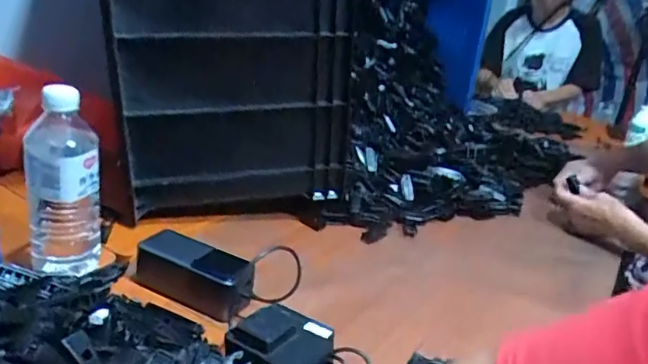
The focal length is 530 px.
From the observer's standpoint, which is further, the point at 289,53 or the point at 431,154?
the point at 431,154

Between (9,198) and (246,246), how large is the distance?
364 mm

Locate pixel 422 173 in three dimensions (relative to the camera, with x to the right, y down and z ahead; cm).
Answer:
(17.8, -1.5, 94.8)

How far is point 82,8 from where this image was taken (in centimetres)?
66.5

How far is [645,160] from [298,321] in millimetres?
913

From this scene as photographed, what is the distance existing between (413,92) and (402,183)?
51.9cm

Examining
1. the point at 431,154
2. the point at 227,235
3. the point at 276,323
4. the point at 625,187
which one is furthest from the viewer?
the point at 625,187

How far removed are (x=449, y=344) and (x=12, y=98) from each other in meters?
0.692

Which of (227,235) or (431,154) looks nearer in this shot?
(227,235)

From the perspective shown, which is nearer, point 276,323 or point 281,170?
point 276,323

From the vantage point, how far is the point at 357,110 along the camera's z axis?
121.5 centimetres

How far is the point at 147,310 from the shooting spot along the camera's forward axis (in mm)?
525

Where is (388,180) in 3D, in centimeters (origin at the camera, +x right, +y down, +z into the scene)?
(11.1, -0.3, 90.8)

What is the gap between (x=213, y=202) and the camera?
0.758 meters

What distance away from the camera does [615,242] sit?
34.68 inches

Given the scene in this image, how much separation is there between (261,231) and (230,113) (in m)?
0.173

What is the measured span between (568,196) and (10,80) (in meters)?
0.939

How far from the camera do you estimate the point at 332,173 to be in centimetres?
79.0

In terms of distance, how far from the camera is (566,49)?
8.671ft

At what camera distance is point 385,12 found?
148.1 cm

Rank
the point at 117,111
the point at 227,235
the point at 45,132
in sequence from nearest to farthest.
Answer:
the point at 45,132
the point at 117,111
the point at 227,235

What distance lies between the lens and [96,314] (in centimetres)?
46.1

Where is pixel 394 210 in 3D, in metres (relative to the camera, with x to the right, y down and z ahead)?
(0.113, 0.046, 0.846)
